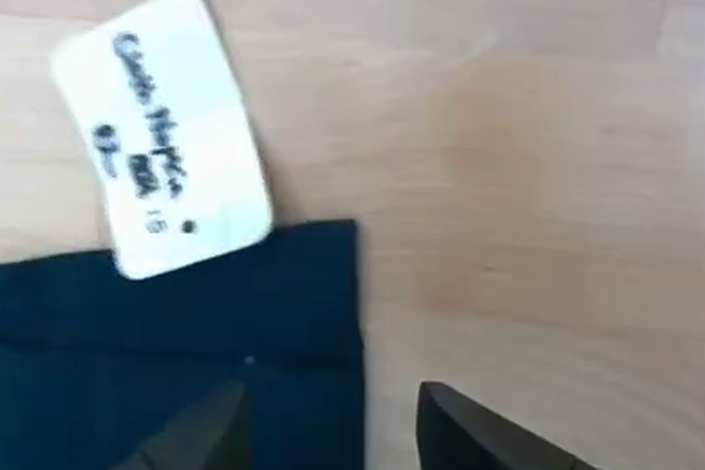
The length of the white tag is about 5.0 centimetres.
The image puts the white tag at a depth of 11.6 centimetres.
